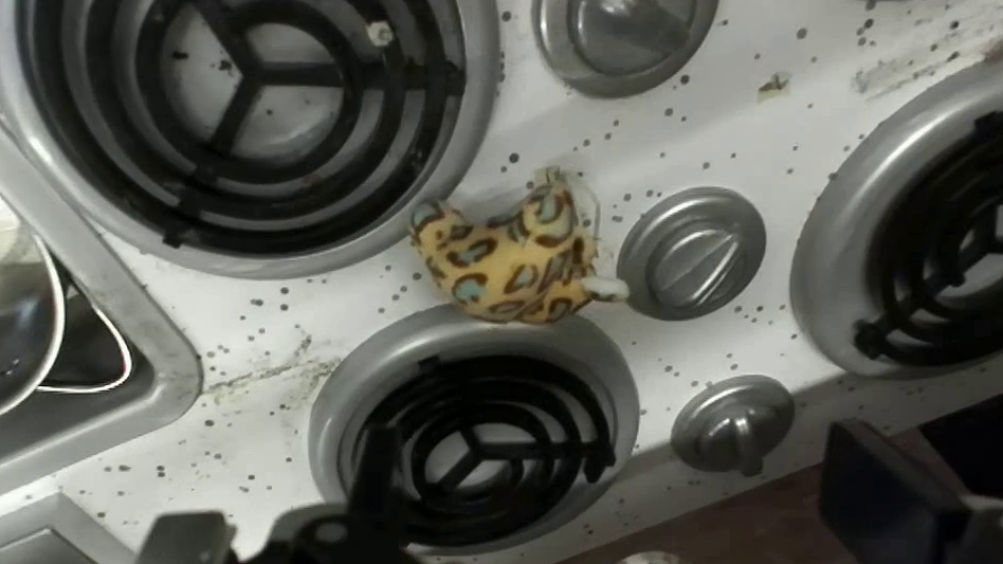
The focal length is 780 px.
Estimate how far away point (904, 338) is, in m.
0.30
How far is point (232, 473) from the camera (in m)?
0.31
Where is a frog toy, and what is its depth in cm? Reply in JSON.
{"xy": [509, 265], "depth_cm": 21.1}
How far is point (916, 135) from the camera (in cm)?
24.6
